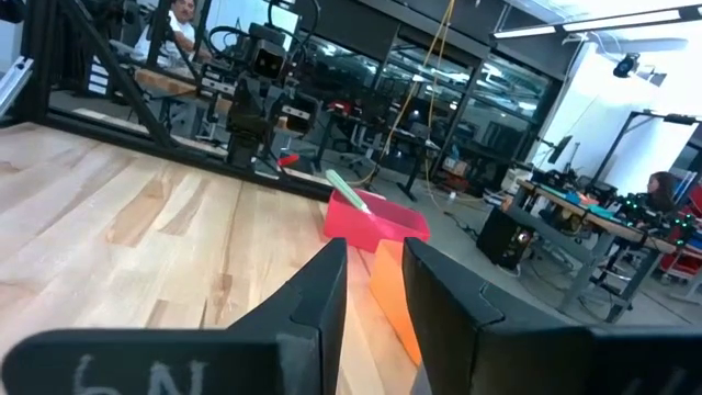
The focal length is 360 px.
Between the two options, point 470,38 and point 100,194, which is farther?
point 470,38

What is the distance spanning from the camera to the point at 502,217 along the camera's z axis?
3.526m

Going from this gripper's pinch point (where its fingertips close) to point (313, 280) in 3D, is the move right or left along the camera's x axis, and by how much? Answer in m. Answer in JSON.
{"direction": "left", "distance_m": 0.018}

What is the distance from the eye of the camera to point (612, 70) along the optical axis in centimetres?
453.4

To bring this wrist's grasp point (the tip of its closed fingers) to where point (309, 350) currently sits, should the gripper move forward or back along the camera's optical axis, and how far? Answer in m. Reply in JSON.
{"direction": "back", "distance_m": 0.064}

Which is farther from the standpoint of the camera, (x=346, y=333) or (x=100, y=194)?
(x=100, y=194)

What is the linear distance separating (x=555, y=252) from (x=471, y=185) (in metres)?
1.852

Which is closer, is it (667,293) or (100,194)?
(100,194)

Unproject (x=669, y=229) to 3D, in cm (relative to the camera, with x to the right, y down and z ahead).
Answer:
(256.4, 27.1, 282.7)

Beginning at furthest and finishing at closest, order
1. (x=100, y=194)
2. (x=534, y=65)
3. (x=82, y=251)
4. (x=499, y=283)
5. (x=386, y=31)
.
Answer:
(x=534, y=65)
(x=386, y=31)
(x=499, y=283)
(x=100, y=194)
(x=82, y=251)

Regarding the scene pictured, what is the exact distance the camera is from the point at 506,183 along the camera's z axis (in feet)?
17.771

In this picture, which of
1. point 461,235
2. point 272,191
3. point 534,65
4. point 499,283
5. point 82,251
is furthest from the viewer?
point 534,65

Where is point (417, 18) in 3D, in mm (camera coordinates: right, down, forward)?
(870, -2229, 4479)

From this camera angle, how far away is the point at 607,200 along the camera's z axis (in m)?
3.477

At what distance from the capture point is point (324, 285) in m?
0.074

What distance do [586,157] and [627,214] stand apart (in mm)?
1027

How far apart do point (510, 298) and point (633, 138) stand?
4433 millimetres

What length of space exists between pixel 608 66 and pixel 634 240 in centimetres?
297.7

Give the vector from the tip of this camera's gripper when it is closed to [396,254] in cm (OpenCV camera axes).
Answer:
(5.9, 6.5, 40.6)

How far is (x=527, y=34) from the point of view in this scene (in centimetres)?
458.3

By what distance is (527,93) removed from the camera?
17.083 feet

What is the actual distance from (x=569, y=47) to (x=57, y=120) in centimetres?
620.4

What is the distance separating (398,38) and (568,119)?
101.76 inches

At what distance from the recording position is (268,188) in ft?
2.445

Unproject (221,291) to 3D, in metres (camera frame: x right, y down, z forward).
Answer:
(-0.137, 0.103, 0.386)

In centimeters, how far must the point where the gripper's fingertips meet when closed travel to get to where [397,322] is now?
34.9

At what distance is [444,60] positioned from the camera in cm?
474.4
